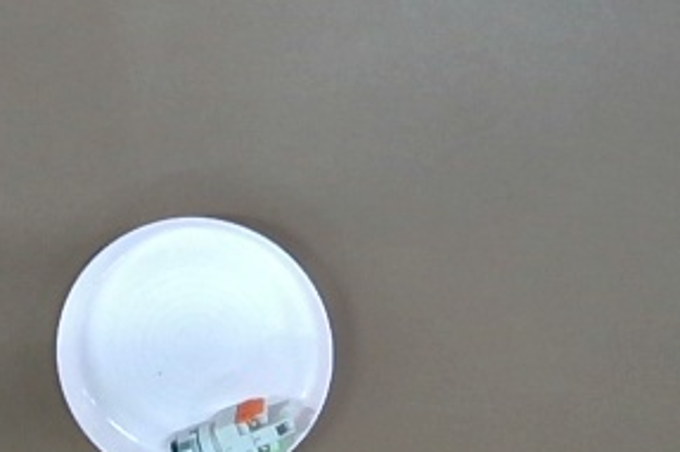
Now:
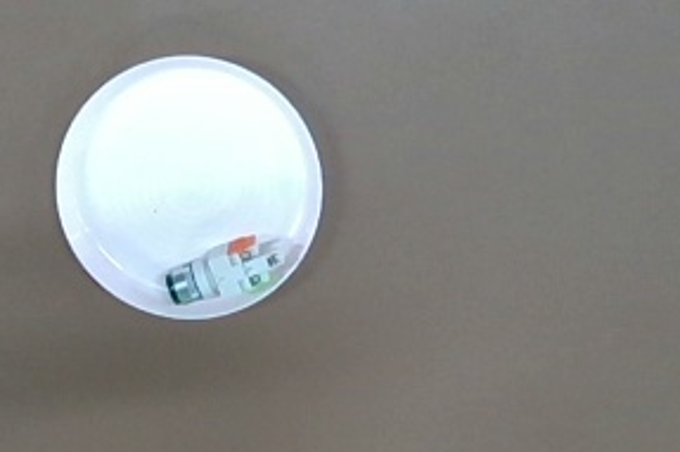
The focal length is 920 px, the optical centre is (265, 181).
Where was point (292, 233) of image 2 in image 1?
[303, 394]
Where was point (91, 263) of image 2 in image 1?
[93, 431]
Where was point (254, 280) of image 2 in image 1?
[263, 449]
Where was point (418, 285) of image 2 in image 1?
[435, 447]
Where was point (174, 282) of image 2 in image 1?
[179, 450]
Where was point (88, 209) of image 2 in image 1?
[90, 373]
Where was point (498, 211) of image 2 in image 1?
[518, 371]
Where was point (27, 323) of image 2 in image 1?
out of view
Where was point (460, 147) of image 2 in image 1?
[477, 305]
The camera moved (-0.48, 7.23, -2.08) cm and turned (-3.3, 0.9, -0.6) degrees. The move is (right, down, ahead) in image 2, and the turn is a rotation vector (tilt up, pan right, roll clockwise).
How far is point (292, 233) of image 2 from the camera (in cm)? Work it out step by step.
In image 1: (303, 394)
Lens distortion: small
Without the rotation = (303, 394) rotated by (3.3, -0.9, 0.6) degrees = (286, 339)
Parallax in y = 339 − 233 = 106 px
Pixels from centre = 339 − 181 = 158 px
Depth = (focal length × move down − pixels from centre × move ahead) / parallax = (920 × 7.23 − 158 × (-2.08)) / 106 = (6651.6 − (-328.64)) / 106 = 6980.24 / 106 = 65.9 cm
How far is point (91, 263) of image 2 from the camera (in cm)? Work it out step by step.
In image 1: (93, 431)
Lens distortion: small
Without the rotation = (93, 431) rotated by (3.3, -0.9, 0.6) degrees = (78, 374)
Parallax in y = 374 − 263 = 111 px
Pixels from centre = 374 − 181 = 193 px
Depth = (focal length × move down − pixels from centre × move ahead) / parallax = (920 × 7.23 − 193 × (-2.08)) / 111 = (6651.6 − (-401.44)) / 111 = 7053.04 / 111 = 63.5 cm
